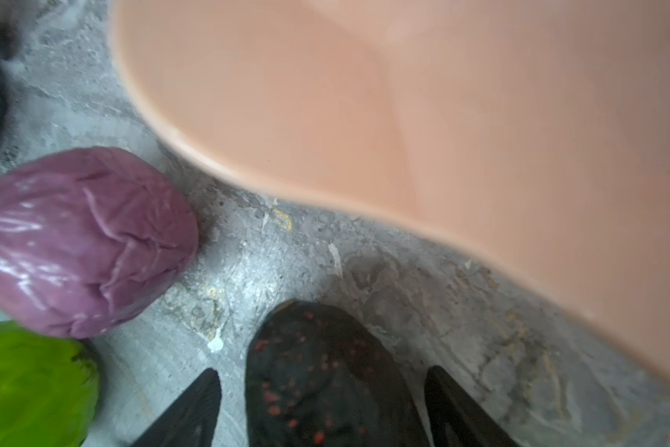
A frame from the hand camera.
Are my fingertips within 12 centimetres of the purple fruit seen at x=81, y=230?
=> yes
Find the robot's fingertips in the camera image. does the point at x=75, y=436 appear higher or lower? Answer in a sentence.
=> In the camera image, the point at x=75, y=436 appears lower than the robot's fingertips.
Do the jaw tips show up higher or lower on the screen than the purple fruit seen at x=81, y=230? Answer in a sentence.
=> The jaw tips are lower in the image.
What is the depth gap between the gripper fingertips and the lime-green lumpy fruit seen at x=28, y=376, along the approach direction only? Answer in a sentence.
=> Moving straight along its axis, the tool tip reaches the level of the lime-green lumpy fruit seen at x=28, y=376 after 0.6 centimetres.
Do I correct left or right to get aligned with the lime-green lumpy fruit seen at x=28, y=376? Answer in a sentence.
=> To bring the tool in line with the lime-green lumpy fruit seen at x=28, y=376, nudge it left.
